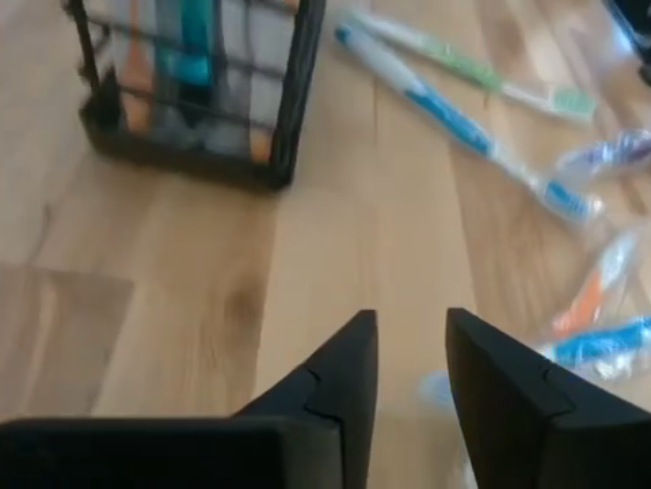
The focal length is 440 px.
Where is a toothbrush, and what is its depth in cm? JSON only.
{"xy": [577, 208], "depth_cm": 22.5}
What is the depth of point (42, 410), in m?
0.12
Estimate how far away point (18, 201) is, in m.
0.15
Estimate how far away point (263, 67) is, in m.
0.14
